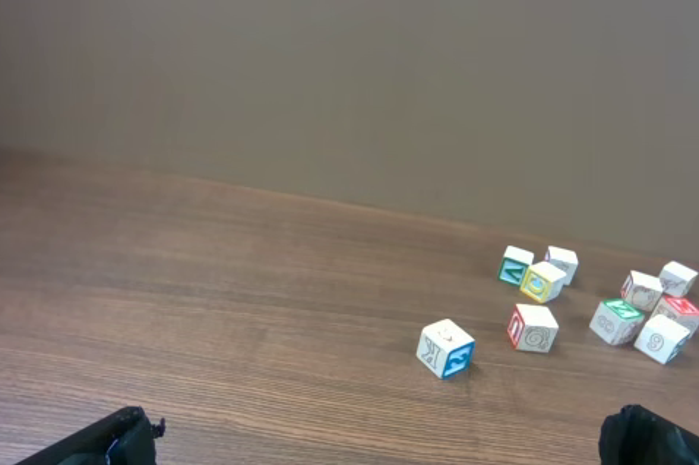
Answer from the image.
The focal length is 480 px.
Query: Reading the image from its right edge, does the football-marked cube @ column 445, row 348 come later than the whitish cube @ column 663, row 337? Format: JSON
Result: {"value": "yes"}
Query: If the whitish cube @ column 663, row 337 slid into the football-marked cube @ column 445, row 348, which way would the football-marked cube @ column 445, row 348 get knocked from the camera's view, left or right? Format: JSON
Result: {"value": "left"}
